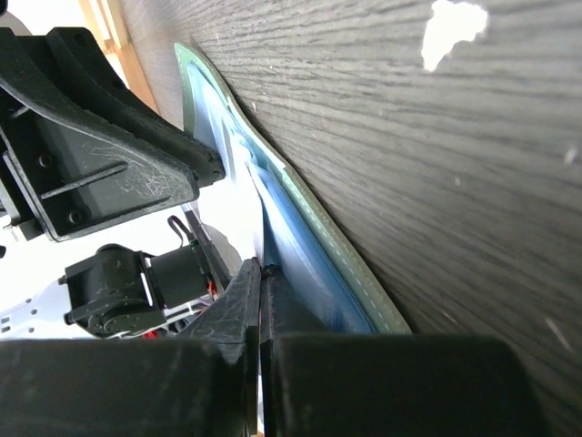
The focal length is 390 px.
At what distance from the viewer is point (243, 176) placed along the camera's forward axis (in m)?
0.136

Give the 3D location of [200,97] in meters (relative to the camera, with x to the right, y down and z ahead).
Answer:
(-0.041, -0.054, 0.174)

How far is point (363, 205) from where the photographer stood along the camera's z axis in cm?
7.9

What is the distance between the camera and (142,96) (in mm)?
461

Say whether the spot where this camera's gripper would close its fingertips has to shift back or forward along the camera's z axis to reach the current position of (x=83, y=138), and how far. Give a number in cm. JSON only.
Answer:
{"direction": "forward", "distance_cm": 2.1}

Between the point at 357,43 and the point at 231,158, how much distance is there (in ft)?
0.317

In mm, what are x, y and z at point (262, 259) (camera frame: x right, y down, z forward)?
(-10, 14, 132)

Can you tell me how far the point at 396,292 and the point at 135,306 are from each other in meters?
0.365

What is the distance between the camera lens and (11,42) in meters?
0.168

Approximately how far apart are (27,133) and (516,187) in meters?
0.195

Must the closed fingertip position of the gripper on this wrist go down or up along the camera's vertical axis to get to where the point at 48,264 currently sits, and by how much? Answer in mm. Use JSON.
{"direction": "down", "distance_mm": 59}

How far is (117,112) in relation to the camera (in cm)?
19.2

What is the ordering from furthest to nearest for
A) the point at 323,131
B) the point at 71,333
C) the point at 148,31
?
the point at 71,333 → the point at 148,31 → the point at 323,131

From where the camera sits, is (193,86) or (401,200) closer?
(401,200)

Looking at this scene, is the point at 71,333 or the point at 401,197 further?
the point at 71,333

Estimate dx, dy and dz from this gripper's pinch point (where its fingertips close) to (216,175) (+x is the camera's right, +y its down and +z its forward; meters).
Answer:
(-0.023, -0.040, 0.032)

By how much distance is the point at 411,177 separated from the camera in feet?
0.202

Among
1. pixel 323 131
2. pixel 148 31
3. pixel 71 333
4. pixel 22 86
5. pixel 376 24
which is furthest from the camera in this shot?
pixel 71 333

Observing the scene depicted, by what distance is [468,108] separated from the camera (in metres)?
0.047

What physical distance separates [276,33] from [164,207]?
10.3 centimetres

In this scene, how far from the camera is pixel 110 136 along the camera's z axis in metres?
0.164

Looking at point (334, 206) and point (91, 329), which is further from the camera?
point (91, 329)

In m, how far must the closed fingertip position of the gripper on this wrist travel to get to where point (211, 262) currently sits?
0.274

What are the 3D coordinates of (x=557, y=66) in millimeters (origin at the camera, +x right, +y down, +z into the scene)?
(24, -14, 36)

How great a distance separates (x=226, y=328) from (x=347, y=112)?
0.163 ft

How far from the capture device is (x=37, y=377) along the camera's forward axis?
31mm

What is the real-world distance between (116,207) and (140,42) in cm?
28.0
